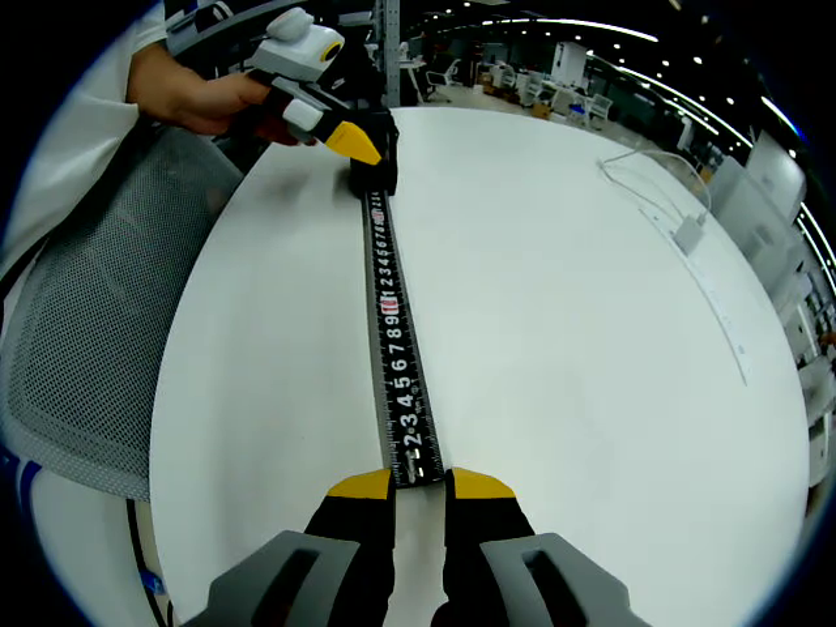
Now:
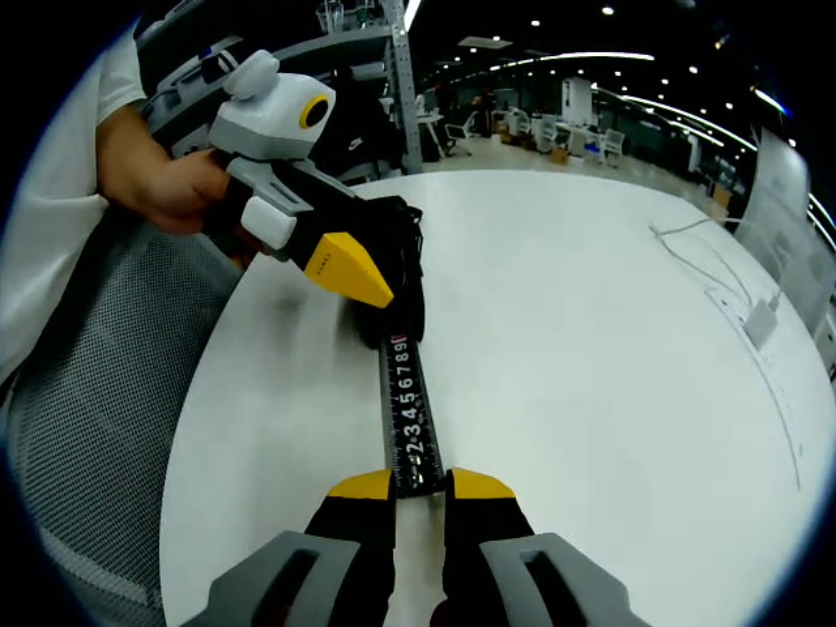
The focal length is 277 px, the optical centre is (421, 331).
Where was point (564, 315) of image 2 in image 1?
[501, 192]
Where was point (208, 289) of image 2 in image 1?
[215, 186]
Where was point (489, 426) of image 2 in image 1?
[439, 238]
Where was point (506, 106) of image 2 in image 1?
[493, 59]
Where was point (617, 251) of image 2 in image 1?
[557, 168]
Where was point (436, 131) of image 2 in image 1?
[417, 77]
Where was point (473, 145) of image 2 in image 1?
[453, 93]
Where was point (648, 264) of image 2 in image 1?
[585, 180]
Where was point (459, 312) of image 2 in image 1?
[421, 184]
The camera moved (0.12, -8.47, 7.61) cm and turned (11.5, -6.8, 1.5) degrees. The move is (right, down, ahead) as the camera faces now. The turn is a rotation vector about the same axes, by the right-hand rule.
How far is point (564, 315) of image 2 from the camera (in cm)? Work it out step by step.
In image 1: (501, 192)
Lens distortion: too large to triangulate
Estimated depth ≈ 19.6 cm
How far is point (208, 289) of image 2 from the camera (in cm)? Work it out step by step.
In image 1: (215, 186)
Lens distortion: too large to triangulate
Estimated depth ≈ 25.8 cm
